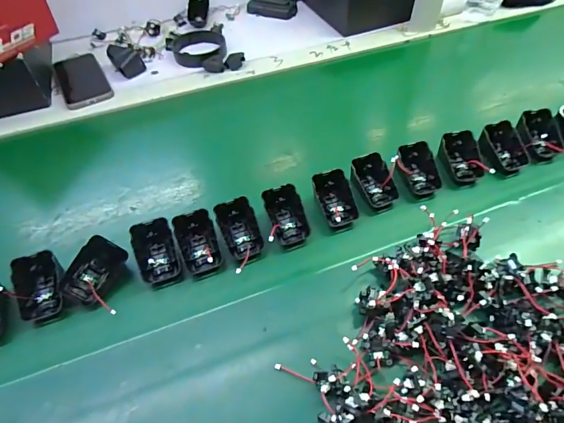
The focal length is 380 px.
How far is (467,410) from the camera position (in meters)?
0.313

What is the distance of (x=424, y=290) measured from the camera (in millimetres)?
358

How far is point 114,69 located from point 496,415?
734 millimetres

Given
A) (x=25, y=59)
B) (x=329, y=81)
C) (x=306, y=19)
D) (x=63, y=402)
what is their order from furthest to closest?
(x=329, y=81) → (x=306, y=19) → (x=25, y=59) → (x=63, y=402)

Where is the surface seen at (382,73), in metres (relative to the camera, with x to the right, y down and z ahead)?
(0.225, -0.309, 0.842)

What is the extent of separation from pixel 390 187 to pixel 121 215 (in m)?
0.343

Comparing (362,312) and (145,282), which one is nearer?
(362,312)

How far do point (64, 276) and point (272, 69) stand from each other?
18.81 inches

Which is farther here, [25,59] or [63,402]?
[25,59]

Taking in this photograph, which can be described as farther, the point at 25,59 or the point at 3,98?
the point at 3,98

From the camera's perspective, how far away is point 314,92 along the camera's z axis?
898 mm

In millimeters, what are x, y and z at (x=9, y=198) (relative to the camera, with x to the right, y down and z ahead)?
(-485, -23, 670)

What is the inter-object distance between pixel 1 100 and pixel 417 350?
0.701 metres

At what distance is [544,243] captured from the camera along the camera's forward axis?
43.0 centimetres

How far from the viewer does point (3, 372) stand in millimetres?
393

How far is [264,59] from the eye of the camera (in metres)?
0.685

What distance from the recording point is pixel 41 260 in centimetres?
40.2

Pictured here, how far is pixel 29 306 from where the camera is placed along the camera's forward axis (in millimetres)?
390

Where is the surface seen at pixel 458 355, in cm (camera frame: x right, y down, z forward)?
(15.5, 12.5, 32.9)

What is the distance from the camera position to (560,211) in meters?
0.461

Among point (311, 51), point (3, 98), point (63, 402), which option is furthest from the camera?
point (311, 51)

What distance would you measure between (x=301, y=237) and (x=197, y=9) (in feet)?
1.935

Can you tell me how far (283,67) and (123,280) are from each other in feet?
1.524
